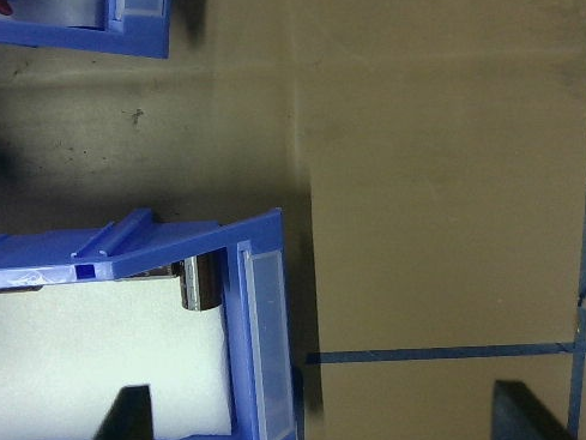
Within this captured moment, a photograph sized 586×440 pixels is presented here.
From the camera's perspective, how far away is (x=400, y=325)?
1.533 feet

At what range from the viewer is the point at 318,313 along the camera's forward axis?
0.463 m

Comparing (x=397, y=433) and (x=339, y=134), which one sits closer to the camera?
(x=339, y=134)

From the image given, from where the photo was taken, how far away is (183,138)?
425 mm

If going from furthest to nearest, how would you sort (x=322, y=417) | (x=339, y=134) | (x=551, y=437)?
(x=322, y=417) > (x=339, y=134) > (x=551, y=437)

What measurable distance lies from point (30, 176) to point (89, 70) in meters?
0.097

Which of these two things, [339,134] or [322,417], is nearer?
[339,134]

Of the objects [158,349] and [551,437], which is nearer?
[551,437]

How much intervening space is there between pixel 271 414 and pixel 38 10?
0.321 metres

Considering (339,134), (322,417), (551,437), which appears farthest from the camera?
(322,417)

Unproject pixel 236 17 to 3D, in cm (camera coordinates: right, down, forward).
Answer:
(-4.2, -15.0, 40.4)

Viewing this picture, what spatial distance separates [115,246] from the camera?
13.08 inches

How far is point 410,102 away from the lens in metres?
0.422

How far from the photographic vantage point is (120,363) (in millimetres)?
443

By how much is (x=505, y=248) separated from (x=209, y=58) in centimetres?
27.8

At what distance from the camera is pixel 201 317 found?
433 millimetres

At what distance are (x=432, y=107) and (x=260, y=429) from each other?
0.882 feet

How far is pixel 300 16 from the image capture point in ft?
1.327

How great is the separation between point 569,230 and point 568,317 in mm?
75

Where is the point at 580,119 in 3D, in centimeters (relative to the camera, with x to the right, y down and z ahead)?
(22.1, -7.8, 42.8)

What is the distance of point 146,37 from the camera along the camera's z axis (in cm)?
35.0

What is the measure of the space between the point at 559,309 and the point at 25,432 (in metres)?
0.449

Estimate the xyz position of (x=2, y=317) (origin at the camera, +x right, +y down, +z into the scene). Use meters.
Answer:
(-0.226, 0.075, 0.429)
